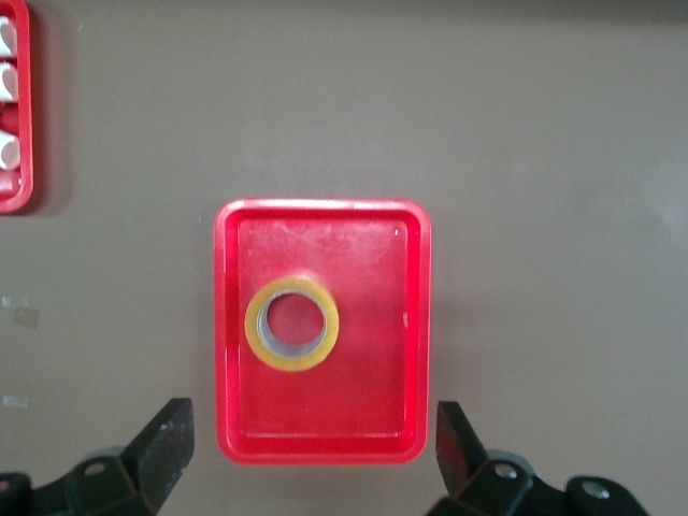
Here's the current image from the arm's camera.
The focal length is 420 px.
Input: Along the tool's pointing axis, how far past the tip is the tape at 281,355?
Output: Around 33 cm.
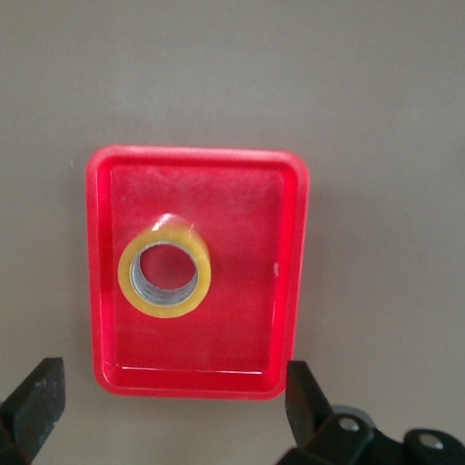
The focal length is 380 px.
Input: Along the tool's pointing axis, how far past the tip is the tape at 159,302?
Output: Around 30 cm.
